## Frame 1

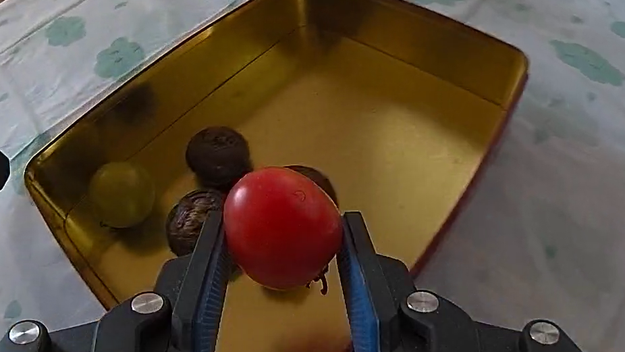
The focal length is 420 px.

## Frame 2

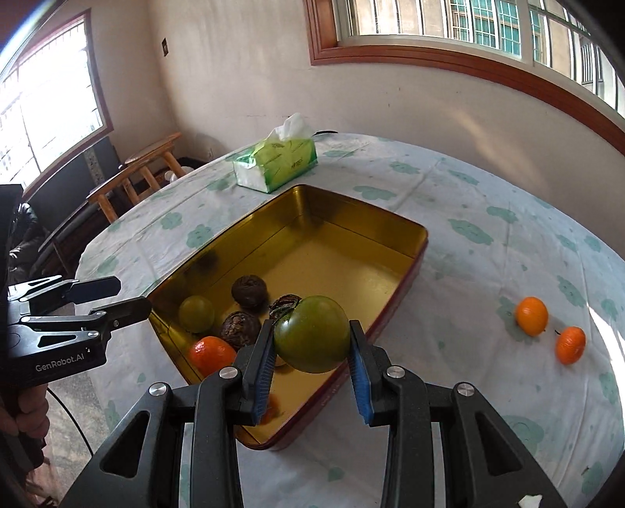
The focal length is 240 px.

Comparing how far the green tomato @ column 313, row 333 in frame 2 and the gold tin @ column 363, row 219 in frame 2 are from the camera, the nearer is the green tomato.
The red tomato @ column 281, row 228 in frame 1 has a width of 1.2 inches.
